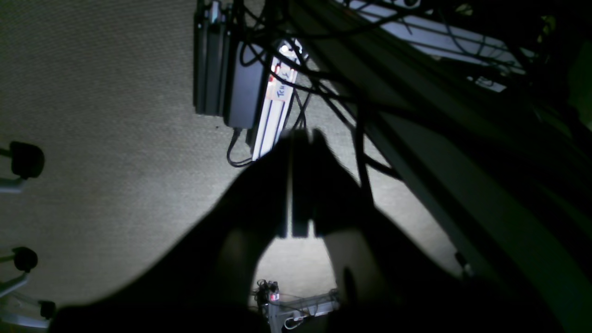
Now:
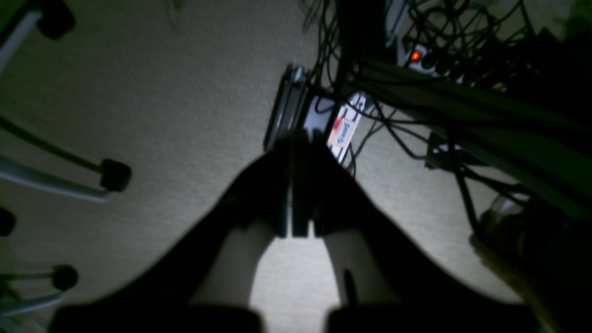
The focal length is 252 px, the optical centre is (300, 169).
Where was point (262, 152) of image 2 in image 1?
[193, 114]
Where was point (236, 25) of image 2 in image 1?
out of view
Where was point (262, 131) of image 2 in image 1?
[189, 89]
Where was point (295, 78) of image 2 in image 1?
[211, 18]
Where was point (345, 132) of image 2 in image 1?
[284, 84]
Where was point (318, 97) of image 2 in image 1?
[243, 44]
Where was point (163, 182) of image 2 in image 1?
[85, 158]
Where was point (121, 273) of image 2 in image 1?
[77, 249]
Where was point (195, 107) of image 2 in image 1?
[92, 68]
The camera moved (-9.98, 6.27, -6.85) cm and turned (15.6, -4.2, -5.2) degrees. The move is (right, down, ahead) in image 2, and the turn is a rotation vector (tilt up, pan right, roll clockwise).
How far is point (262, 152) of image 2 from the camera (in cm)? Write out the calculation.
Match in image 1: (193, 114)
Lens distortion: small
Corrected for the turn = (193, 114) rotated by (-15.6, 4.2, 5.2) degrees = (219, 176)
Shift in x = 219 − 262 = -43 px
Pixels from centre = 219 − 300 = -81 px
Depth = (focal length × move right − pixels from centre × move ahead) / shift = (252 × (-9.98) − (-81) × (-6.85)) / (-43) = (-2514.96 − 554.85) / (-43) = -3069.81 / (-43) = 71.4 cm
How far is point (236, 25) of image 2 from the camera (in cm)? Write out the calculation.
Match in image 1: out of view, so can't triangulate
Depth ≈ 56.7 cm
